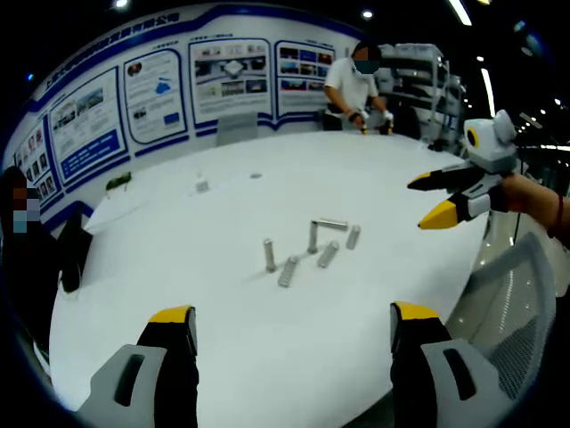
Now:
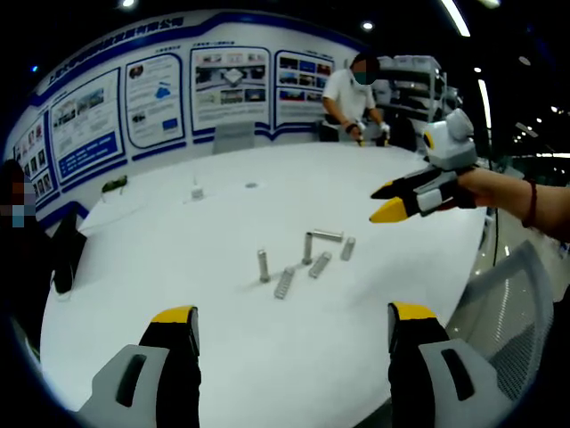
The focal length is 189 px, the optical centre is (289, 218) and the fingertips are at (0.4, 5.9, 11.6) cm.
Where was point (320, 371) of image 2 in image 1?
[324, 361]
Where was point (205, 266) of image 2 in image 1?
[209, 258]
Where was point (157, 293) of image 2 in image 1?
[160, 289]
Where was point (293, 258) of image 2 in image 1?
[298, 246]
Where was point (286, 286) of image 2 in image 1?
[290, 274]
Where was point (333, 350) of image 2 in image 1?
[338, 340]
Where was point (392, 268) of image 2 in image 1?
[397, 258]
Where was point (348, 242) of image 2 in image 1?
[353, 231]
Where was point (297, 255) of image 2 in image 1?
[302, 244]
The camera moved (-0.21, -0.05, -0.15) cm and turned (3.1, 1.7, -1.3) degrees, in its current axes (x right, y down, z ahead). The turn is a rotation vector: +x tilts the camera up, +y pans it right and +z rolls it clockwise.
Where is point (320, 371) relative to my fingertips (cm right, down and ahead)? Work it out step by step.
Same point in image 1: (324, 361)
Lens distortion: too large to triangulate
Depth ≈ 15.7 cm
Right of the camera ≈ 3.4 cm
Down from the camera ≈ 16.9 cm
From the fingertips = (right, down, depth) - fingertips = (3.4, 16.9, 15.7) - (0.4, 5.9, 11.6) = (3.0, 11.0, 4.1) cm
Would closing now pinch that exact spot? no
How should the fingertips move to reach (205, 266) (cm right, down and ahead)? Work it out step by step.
Same point in image 1: (209, 258)
Lens distortion: small
Corrected for the turn = (209, 258) rotated by (-3.1, -1.7, 1.3) degrees = (200, 267)
Shift in x = 200 - 205 = -5 px, too small to triangulate
Depth ≈ 29.3 cm
Right of the camera ≈ -14.4 cm
Down from the camera ≈ 8.1 cm
From the fingertips = (right, down, depth) - fingertips = (-14.4, 8.1, 29.3) - (0.4, 5.9, 11.6) = (-14.8, 2.2, 17.7) cm
Would closing now pinch that exact spot? no
